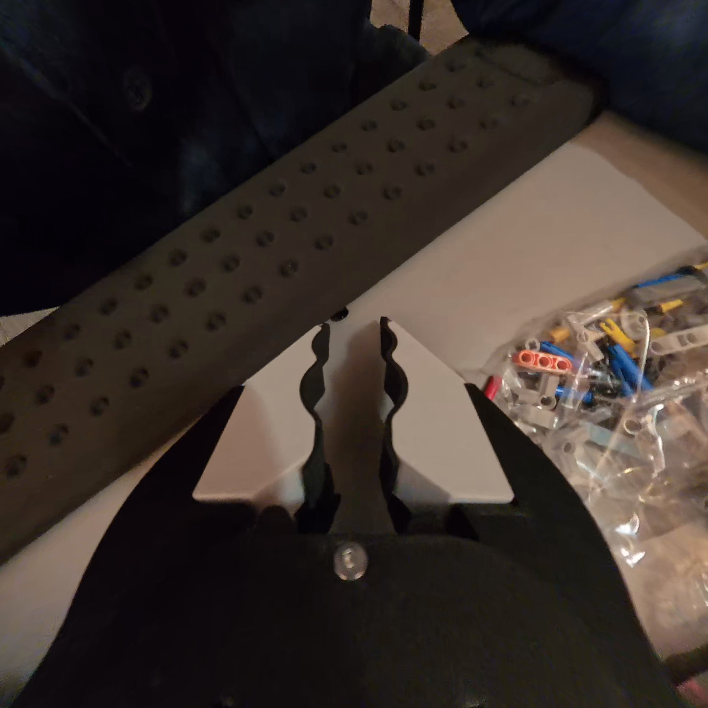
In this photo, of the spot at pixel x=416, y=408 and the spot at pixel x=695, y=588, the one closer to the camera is the spot at pixel x=416, y=408.
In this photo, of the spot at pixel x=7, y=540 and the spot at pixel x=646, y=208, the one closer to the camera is the spot at pixel x=7, y=540.
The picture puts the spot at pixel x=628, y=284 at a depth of 6.0 in.
